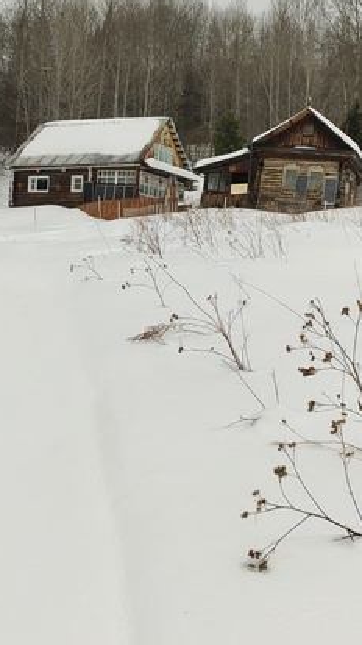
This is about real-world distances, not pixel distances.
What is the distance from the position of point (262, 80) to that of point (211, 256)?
4015 centimetres

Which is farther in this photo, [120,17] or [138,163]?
[120,17]

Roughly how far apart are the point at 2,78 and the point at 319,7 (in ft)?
76.7

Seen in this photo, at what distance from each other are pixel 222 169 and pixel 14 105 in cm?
1792

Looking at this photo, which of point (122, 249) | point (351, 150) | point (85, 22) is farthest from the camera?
point (85, 22)

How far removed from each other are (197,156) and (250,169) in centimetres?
1735

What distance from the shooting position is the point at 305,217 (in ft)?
42.4

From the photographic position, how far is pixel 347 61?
136ft

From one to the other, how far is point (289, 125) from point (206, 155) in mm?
17895

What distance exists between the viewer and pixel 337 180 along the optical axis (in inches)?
1086

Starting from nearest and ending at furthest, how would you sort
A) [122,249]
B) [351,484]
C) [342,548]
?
[342,548], [351,484], [122,249]

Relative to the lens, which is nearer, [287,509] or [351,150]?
[287,509]

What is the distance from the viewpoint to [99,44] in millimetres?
41808

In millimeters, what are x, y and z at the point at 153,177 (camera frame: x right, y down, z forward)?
(-1464, -7783, 31889)

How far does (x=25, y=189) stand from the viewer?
30947 millimetres

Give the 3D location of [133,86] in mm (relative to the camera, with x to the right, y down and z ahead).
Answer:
(-3490, -17289, 43467)

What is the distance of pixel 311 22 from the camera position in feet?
142

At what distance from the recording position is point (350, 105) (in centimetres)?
4108

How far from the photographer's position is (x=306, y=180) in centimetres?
2744

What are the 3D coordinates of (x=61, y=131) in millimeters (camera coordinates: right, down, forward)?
(-6273, -10011, 31148)

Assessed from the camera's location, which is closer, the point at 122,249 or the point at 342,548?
the point at 342,548

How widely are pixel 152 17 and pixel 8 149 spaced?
14.9 m

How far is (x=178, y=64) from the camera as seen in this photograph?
44.9 metres
